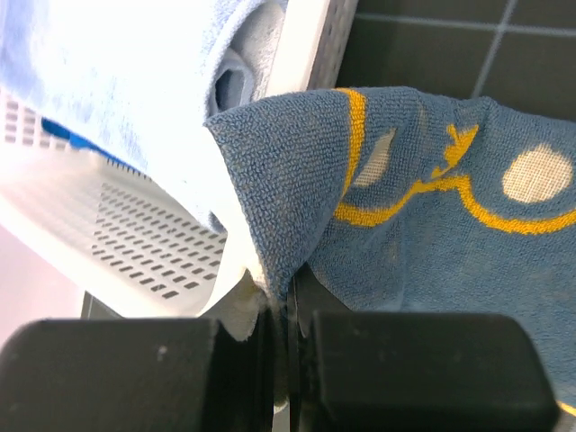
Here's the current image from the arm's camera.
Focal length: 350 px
- Please compute the straight-line distance between the point at <95, 165> and the point at <20, 140>.
Options: 28.8 centimeters | 59.6 centimeters | 6.8 centimeters | 14.0 centimeters
- 6.8 centimeters
- Estimate how far from the lens the point at <20, 140> is.
Options: 23.3 centimeters | 48.6 centimeters | 33.7 centimeters
- 33.7 centimeters
- What distance is the point at <252, 148> from the camera at?
Options: 9.9 centimeters | 19.0 centimeters | 70.2 centimeters | 36.5 centimeters
- 9.9 centimeters
- Could you estimate how far the point at <520, 265> is from the camera?
Options: 17.8 centimeters | 10.6 centimeters
- 17.8 centimeters
- Can you see whether the point at <428, 285> or the point at <95, 165> is farther from the camera?
Options: the point at <428, 285> | the point at <95, 165>
- the point at <95, 165>
